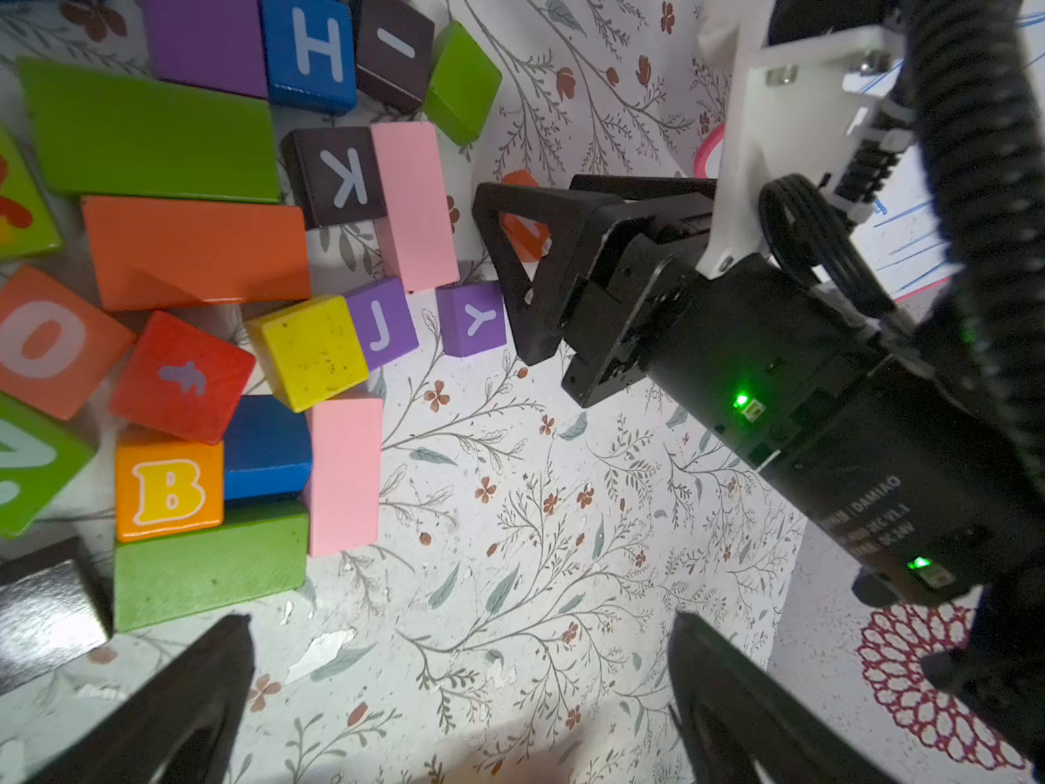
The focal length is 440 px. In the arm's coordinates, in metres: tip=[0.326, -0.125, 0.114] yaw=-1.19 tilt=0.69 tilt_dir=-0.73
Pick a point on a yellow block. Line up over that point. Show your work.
Yellow block: at (307, 349)
Spot straight below the gripper: (324, 487)
Offset right in the picture ≈ -0.008 m
Offset up in the picture ≈ 0.054 m
Picture right, in the arm's axes = (cos(yaw), sin(yaw)) = (cos(-1.19), sin(-1.19)) = (0.372, -0.928)
Picture up, in the arm's axes = (-sin(yaw), cos(yaw)) = (0.928, 0.372)
Move = offset right * picture right + offset up * picture up = -0.008 * (0.372, -0.928) + 0.054 * (0.928, 0.372) = (0.047, 0.028) m
Target = tip + move = (0.326, -0.125) + (0.047, 0.028) = (0.373, -0.097) m
Distance to move = sqrt(0.047^2 + 0.028^2) = 0.055 m
Lined up to begin with (within 0.02 m)? 0.055 >= 0.02, so no
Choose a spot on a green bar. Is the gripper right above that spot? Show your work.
Green bar: at (129, 137)
Spot straight below the gripper: (324, 487)
Offset right in the picture ≈ -0.048 m
Offset up in the picture ≈ 0.111 m
Picture right, in the arm's axes = (cos(yaw), sin(yaw)) = (cos(-1.19), sin(-1.19)) = (0.372, -0.928)
Picture up, in the arm's axes = (-sin(yaw), cos(yaw)) = (0.928, 0.372)
Move = offset right * picture right + offset up * picture up = -0.048 * (0.372, -0.928) + 0.111 * (0.928, 0.372) = (0.085, 0.086) m
Target = tip + move = (0.326, -0.125) + (0.085, 0.086) = (0.411, -0.039) m
Distance to move = sqrt(0.085^2 + 0.086^2) = 0.121 m
Lined up (within 0.02 m)? 0.121 >= 0.02, so no
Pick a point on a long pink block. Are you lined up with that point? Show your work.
Long pink block: at (417, 235)
Spot straight below the gripper: (324, 487)
Offset right in the picture ≈ 0.043 m
Offset up in the picture ≈ 0.093 m
Picture right, in the arm's axes = (cos(yaw), sin(yaw)) = (cos(-1.19), sin(-1.19)) = (0.372, -0.928)
Picture up, in the arm's axes = (-sin(yaw), cos(yaw)) = (0.928, 0.372)
Move = offset right * picture right + offset up * picture up = 0.043 * (0.372, -0.928) + 0.093 * (0.928, 0.372) = (0.102, -0.005) m
Target = tip + move = (0.326, -0.125) + (0.102, -0.005) = (0.428, -0.130) m
Distance to move = sqrt(0.102^2 + (-0.005)^2) = 0.102 m
Lined up (within 0.02 m)? 0.102 >= 0.02, so no
